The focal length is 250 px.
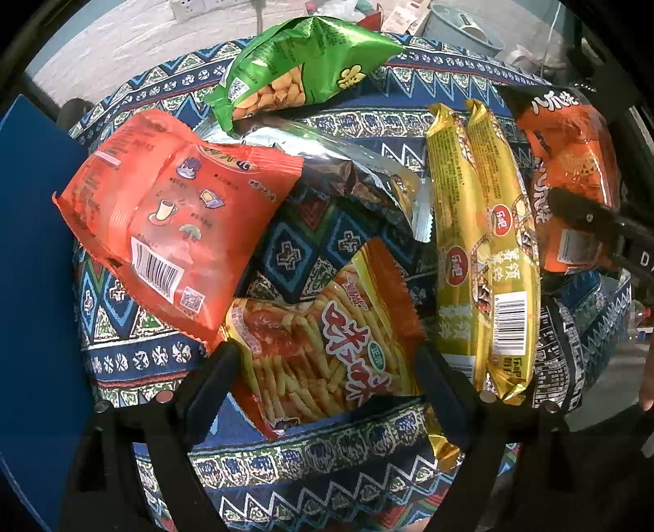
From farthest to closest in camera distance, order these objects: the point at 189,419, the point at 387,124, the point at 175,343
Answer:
the point at 387,124 → the point at 175,343 → the point at 189,419

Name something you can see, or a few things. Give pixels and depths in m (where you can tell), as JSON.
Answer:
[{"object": "green peanut bag", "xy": [294, 70], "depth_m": 0.112}, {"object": "blue board", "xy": [36, 286]}, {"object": "silver bag", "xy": [367, 175], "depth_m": 0.122}, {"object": "patterned cloth", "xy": [319, 458], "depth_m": 0.125}, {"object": "red bag", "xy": [175, 212]}, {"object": "black pack", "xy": [559, 347]}]

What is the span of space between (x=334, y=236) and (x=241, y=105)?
3.66 inches

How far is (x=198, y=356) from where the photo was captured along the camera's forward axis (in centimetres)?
12.0

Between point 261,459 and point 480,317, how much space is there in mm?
148

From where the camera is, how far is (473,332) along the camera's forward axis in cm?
10.5

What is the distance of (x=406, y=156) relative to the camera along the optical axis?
5.92 inches

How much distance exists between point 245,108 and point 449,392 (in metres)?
0.165

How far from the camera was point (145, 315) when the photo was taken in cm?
11.9

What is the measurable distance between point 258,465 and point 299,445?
0.104 feet

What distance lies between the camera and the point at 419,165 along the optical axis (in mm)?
151

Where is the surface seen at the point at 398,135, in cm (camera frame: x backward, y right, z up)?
(-15.2, 5.2, 9.9)

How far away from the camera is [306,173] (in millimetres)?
129

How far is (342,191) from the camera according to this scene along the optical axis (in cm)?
13.3

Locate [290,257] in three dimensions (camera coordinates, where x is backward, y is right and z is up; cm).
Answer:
(-13.3, -1.9, 1.0)

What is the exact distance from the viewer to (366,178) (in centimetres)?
12.3

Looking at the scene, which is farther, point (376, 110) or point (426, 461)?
point (376, 110)

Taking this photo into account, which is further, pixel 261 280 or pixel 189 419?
pixel 261 280
